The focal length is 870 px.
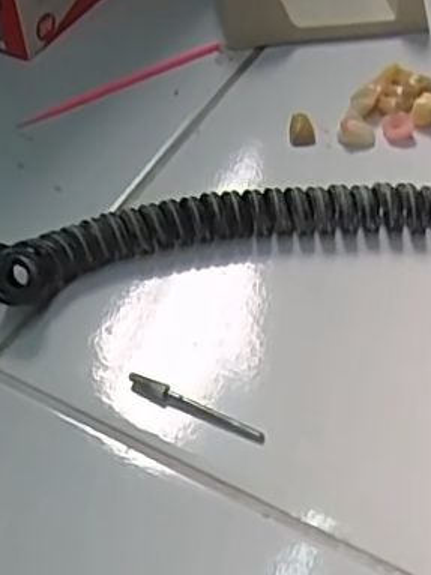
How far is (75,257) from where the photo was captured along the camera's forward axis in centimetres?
28.8

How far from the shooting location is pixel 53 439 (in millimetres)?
261

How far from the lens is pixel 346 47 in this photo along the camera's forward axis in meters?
0.372

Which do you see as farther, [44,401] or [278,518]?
[44,401]

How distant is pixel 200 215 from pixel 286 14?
119mm

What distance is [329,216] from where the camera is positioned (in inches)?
11.69

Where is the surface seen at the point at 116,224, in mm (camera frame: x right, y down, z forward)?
(-33, -21, 290)

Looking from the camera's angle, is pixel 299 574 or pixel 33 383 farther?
pixel 33 383

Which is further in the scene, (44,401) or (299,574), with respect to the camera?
(44,401)

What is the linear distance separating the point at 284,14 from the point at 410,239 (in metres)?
0.124

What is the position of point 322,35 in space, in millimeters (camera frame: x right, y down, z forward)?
(46, -110, 370)

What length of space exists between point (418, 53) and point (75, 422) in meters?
0.225

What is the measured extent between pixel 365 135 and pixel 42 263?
13.4 centimetres

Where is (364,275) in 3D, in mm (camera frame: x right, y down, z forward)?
(50, -4, 294)

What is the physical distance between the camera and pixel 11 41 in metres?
0.366

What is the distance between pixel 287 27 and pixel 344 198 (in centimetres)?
10.8

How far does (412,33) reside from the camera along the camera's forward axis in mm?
373

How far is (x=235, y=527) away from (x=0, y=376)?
0.086 meters

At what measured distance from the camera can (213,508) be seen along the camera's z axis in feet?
0.808

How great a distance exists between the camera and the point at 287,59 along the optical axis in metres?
0.379

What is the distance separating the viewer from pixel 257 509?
9.56 inches
